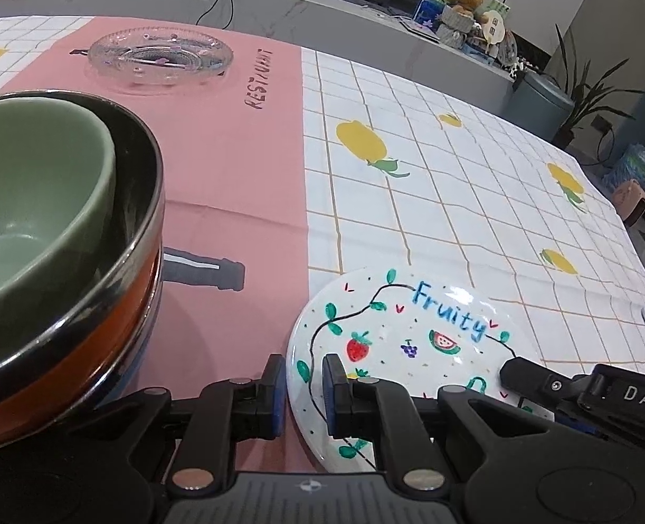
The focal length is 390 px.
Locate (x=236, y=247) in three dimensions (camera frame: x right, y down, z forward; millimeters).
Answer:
(-47, -8, 212)

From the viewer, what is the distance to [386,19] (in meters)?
1.297

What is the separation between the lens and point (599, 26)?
1.318 m

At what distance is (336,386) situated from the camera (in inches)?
4.35

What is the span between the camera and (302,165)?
0.282 meters

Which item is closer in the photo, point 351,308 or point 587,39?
point 351,308

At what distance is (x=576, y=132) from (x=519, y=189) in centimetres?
200.7

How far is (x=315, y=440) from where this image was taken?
14.8 cm

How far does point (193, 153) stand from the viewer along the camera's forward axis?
253 millimetres

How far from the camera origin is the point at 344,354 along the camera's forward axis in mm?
180

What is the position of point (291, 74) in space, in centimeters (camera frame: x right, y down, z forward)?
(-3.2, -20.2, 39.0)

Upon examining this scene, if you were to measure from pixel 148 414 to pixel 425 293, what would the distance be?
171 millimetres

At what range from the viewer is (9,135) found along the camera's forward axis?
0.100 metres

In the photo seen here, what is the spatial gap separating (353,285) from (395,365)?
0.156 ft

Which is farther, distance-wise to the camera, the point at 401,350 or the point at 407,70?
the point at 407,70

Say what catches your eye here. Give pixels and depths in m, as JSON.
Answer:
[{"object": "pink mat", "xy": [229, 155], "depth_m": 0.262}, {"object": "white checked tablecloth", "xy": [466, 171], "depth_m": 0.371}, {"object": "steel-rimmed orange bowl", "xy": [97, 340], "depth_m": 0.074}]

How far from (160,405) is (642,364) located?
1.312 ft

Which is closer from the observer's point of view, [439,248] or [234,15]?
[439,248]
